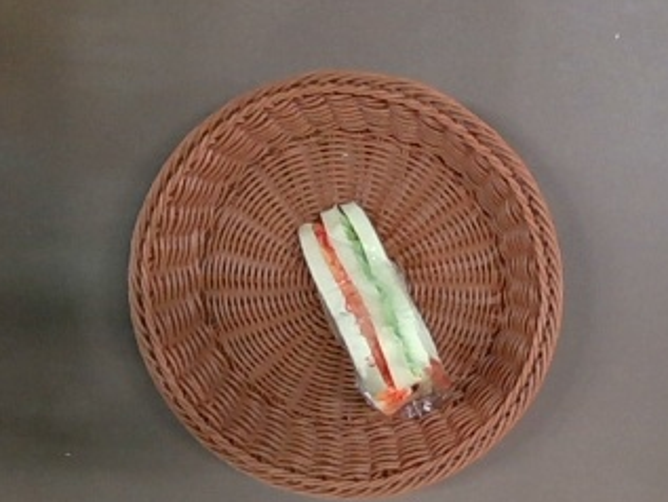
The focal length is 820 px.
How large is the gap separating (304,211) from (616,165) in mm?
228

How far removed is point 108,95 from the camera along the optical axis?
62.0 cm

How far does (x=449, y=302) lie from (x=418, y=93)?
0.151 metres

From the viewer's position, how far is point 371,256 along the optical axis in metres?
0.541

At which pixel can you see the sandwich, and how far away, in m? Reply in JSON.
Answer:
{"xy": [374, 311], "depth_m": 0.514}

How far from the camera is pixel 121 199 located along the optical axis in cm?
62.8

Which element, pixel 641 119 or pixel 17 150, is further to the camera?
pixel 17 150

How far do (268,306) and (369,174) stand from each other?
122mm

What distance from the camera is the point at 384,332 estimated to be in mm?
504

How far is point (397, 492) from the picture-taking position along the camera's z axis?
568mm

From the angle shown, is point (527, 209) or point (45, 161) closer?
point (527, 209)

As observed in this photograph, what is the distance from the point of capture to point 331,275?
1.776 ft

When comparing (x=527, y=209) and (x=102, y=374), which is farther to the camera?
(x=102, y=374)

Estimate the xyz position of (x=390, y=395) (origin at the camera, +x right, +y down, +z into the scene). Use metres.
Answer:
(0.035, 0.087, 0.491)

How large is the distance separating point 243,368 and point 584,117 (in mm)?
310

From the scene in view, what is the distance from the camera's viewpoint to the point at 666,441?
59.3 centimetres

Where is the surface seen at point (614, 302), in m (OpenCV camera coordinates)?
(0.209, 0.038, 0.586)

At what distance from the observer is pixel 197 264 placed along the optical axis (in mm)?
612
